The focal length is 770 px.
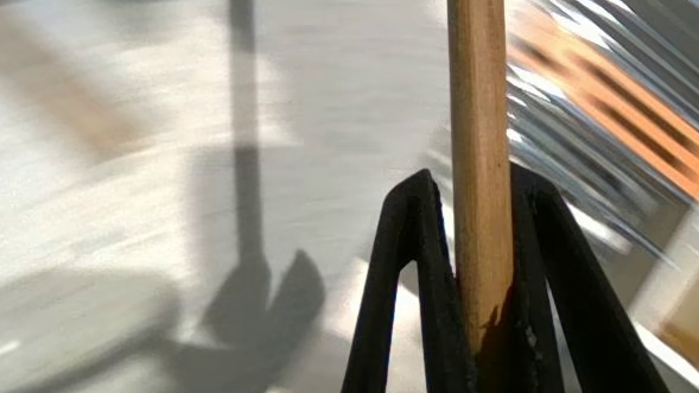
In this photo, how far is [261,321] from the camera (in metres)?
0.25

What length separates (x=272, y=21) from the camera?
0.873 ft

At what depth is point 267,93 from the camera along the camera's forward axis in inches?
10.32

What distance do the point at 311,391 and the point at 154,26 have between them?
0.13 m

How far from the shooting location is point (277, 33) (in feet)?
0.87

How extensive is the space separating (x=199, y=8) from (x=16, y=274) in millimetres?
103

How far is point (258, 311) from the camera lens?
0.25m

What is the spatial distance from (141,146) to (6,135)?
4.2 centimetres

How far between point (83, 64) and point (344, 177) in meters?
0.09

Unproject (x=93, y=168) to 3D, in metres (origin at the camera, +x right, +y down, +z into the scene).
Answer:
(-0.081, -0.009, 0.255)

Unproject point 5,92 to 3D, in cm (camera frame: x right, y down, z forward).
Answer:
(-10.9, -3.3, 25.8)

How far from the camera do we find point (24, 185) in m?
0.25

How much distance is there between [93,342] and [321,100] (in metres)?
0.11

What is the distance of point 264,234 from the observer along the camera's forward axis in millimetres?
254

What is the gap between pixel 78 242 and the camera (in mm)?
251

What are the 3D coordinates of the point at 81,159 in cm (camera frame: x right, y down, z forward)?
(-8.5, -1.1, 25.6)

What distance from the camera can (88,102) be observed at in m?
0.26
